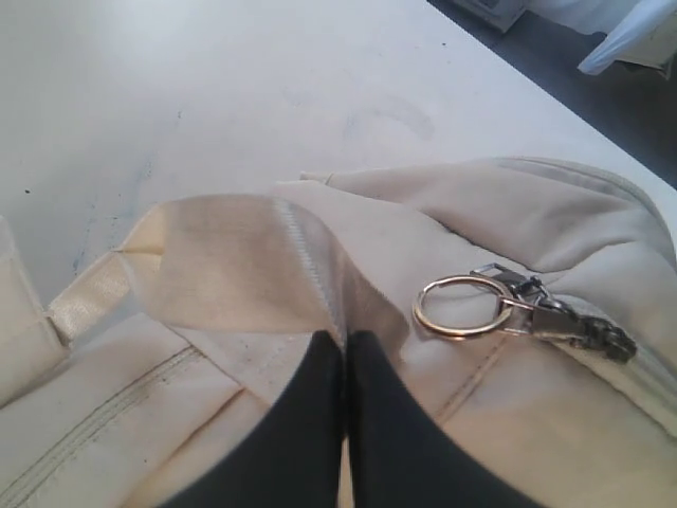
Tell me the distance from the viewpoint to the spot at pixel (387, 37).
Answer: 50.5 cm
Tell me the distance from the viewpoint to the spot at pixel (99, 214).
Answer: 34.2 cm
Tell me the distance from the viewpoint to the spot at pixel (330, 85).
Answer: 45.7 cm
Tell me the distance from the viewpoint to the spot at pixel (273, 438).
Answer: 7.5 cm
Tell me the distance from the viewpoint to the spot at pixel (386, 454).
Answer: 7.1 cm
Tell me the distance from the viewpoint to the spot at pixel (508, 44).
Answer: 182.2 cm
